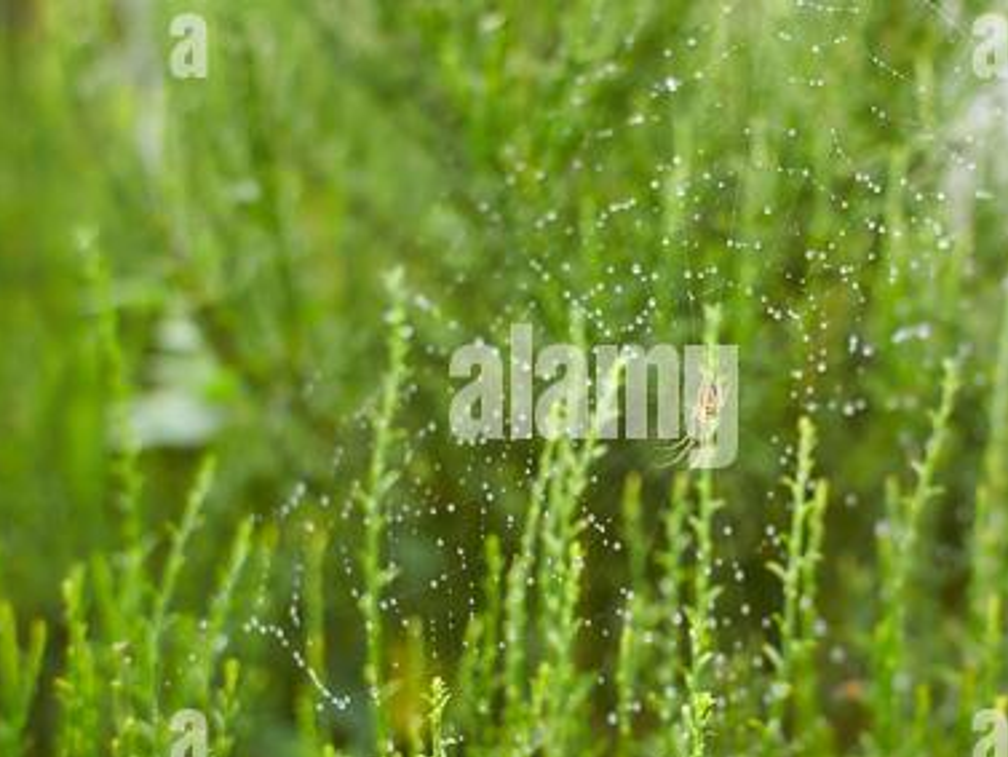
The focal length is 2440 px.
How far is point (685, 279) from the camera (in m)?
0.757
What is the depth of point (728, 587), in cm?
82.4
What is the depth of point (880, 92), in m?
0.846
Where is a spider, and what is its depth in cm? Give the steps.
Position in the image: (701, 423)
Endpoints: (675, 464), (720, 381)
Size in the image = sqrt((720 - 675)^2 + (464 - 381)^2) = 94 px
Actual size ≈ 2.7 cm
Distance from the camera = focal length * actual size / size in the image = 2440 * 2.7 / 94 = 70.1 cm
